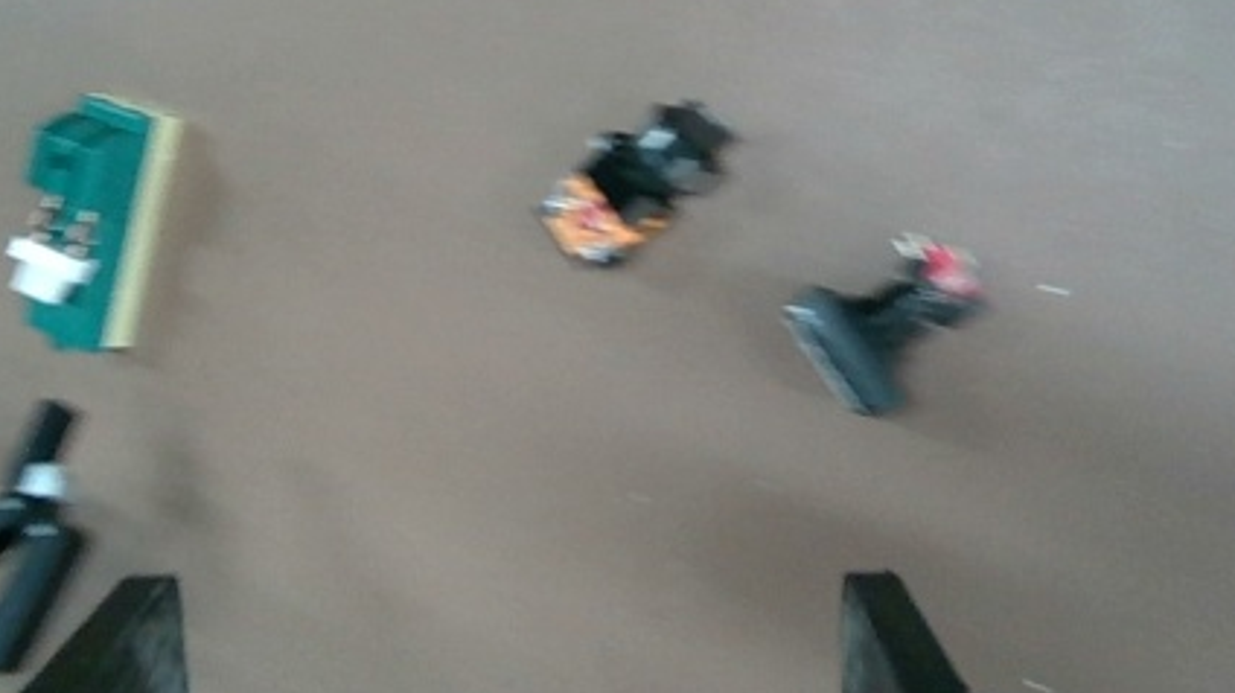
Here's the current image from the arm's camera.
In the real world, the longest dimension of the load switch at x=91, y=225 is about 124 millimeters.
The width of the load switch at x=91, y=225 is 57 millimeters.
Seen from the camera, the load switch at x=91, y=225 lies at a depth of 530 millimeters.
